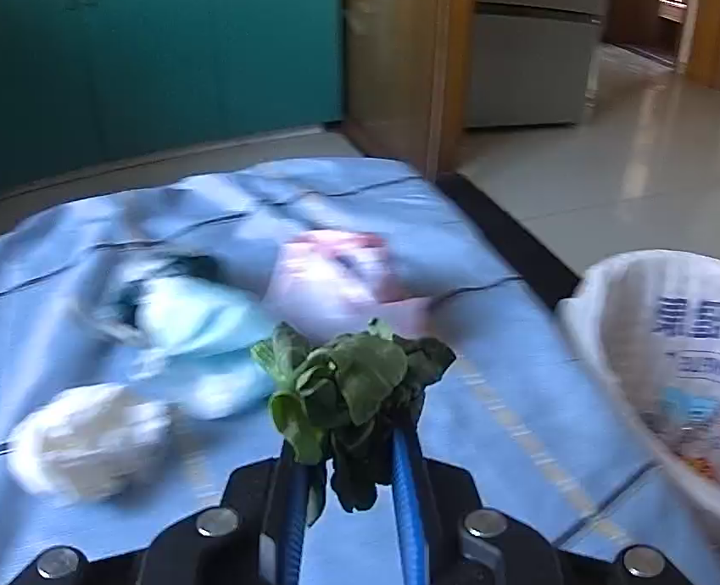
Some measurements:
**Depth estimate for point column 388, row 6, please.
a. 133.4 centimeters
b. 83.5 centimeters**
a

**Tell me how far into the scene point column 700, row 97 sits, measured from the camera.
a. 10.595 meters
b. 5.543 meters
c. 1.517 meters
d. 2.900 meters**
d

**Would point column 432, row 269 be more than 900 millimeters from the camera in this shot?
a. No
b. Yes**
a

